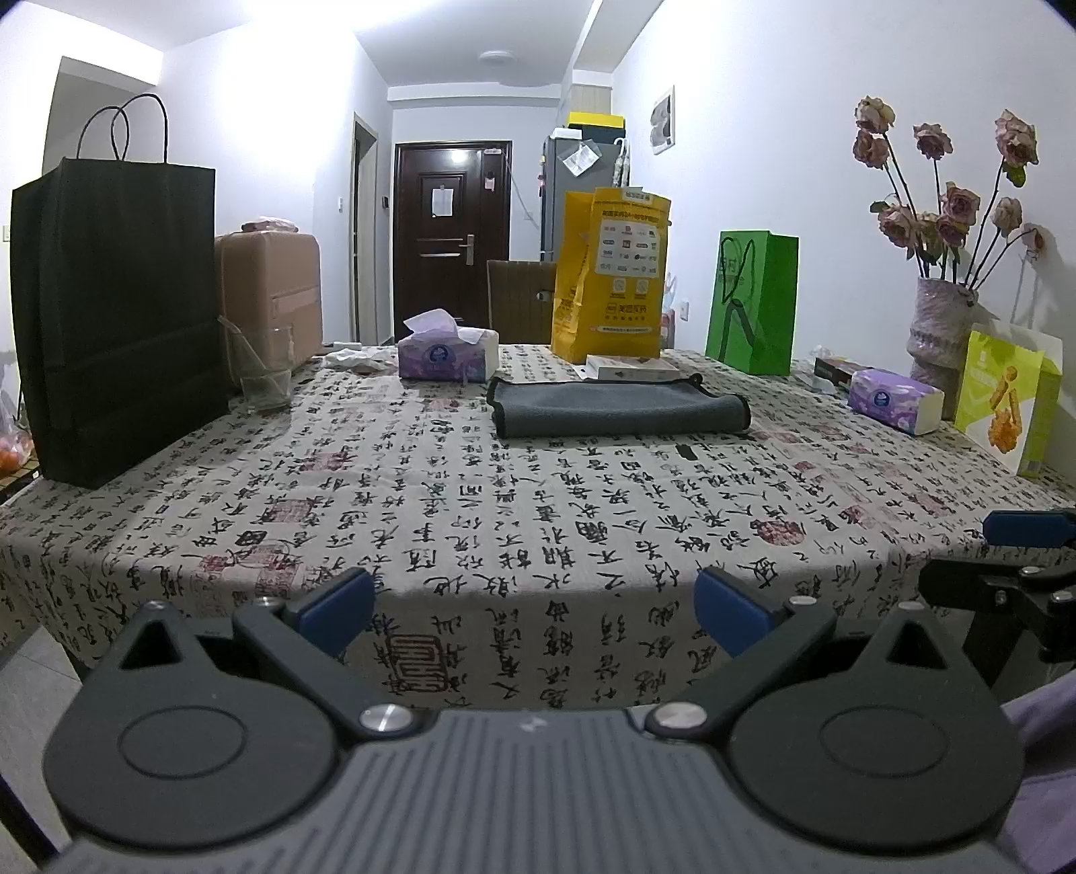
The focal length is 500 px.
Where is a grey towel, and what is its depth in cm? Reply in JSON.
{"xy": [592, 408], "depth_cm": 55.8}
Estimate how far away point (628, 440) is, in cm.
51.3
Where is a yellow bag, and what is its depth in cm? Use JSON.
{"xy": [610, 268], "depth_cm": 77.9}
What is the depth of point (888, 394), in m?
0.595
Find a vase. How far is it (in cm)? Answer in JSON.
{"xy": [939, 332], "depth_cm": 62.1}
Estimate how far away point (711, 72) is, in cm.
157.9
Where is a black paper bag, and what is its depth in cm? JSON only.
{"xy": [132, 247], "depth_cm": 35.4}
